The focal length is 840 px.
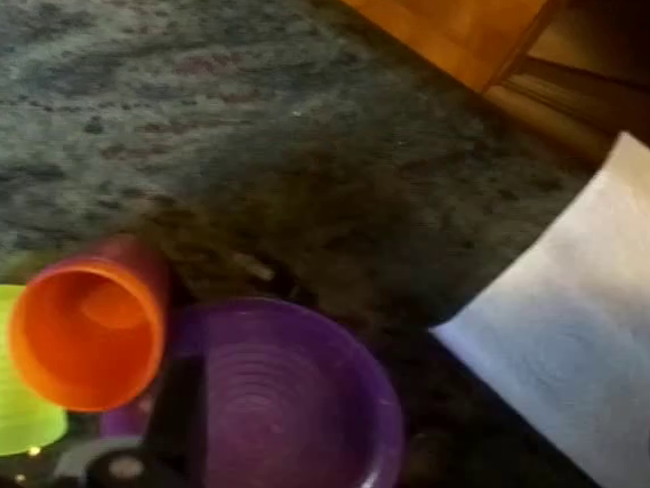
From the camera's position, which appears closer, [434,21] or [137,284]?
[137,284]

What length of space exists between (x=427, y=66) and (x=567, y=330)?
177mm

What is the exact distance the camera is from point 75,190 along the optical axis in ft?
1.600

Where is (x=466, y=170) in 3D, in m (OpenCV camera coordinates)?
(0.081, -0.041, 0.492)

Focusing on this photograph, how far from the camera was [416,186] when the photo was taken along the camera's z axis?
494 millimetres

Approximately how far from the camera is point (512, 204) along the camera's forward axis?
49.8 cm

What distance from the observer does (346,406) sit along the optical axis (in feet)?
1.697

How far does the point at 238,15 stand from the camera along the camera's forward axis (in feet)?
1.519

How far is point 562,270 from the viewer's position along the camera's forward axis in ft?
1.634

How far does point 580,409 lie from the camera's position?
0.529 metres

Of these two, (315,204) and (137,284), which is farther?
(315,204)

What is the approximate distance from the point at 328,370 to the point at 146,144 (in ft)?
0.569

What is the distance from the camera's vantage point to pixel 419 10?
0.478m

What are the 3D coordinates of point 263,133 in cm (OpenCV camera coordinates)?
(-3.6, -6.3, 48.1)

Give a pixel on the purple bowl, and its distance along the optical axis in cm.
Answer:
[299, 422], 52.3 cm

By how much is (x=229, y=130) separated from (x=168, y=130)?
1.37 inches

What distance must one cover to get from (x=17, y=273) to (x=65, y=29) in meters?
0.149
